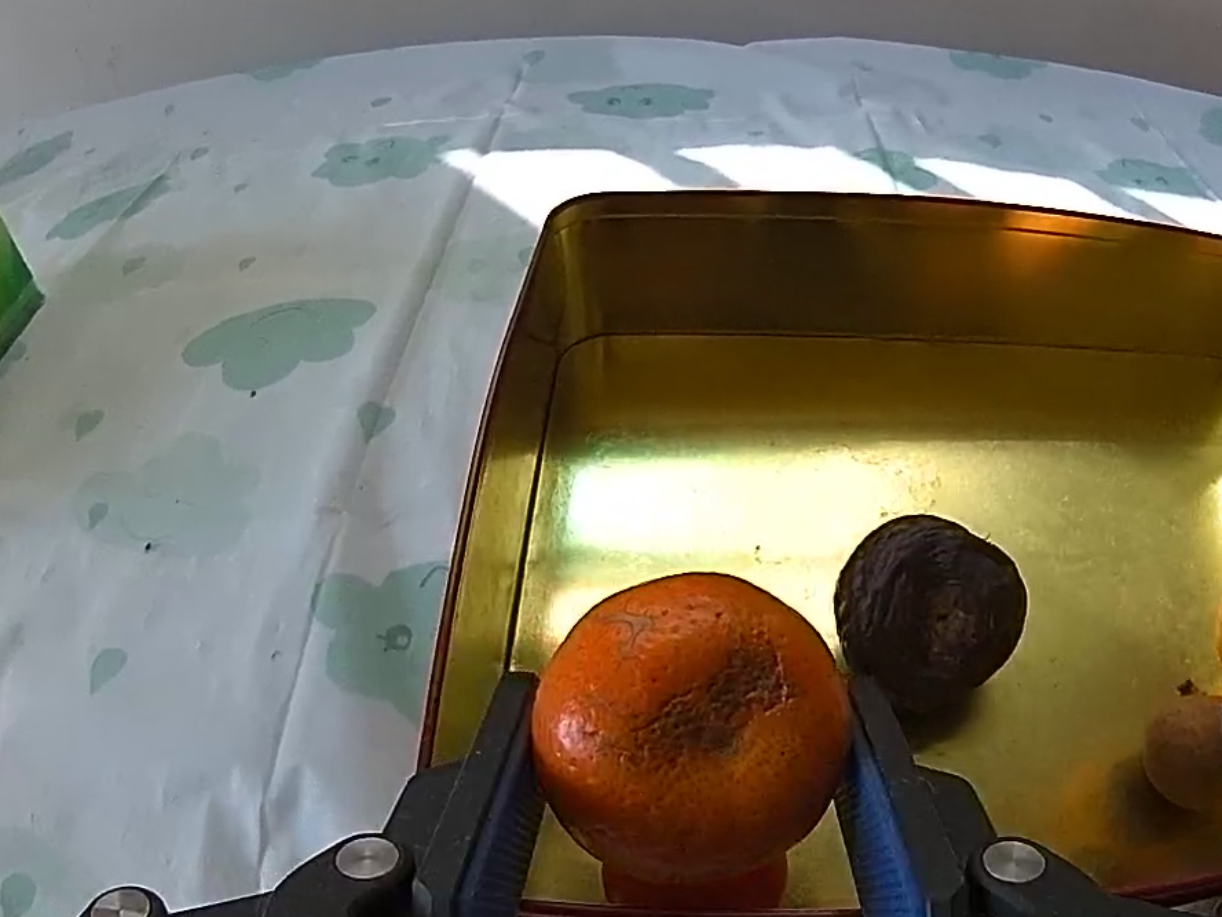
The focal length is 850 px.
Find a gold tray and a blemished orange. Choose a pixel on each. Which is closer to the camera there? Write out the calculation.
Gold tray: pixel (732, 382), depth ≈ 23.3 cm
Blemished orange: pixel (694, 704), depth ≈ 9.5 cm
Depths: 9.5 < 23.3
Closer: blemished orange
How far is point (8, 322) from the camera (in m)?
0.252
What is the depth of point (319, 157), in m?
0.342
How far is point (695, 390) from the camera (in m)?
0.232
